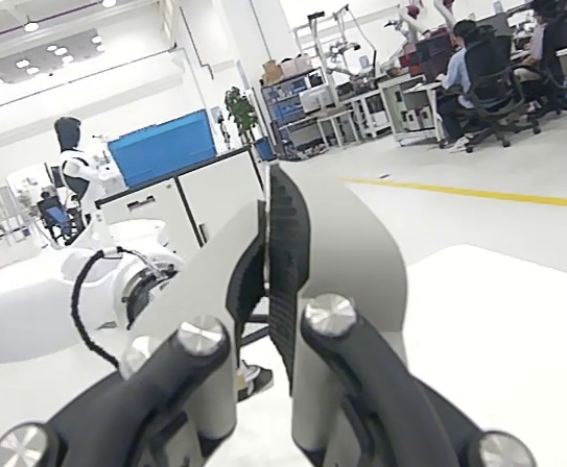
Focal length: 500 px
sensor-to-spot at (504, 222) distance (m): 2.80
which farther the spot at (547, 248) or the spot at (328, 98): spot at (328, 98)
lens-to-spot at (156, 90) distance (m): 6.33
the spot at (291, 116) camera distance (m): 6.19
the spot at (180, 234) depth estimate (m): 2.32
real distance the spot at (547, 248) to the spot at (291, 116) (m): 4.31
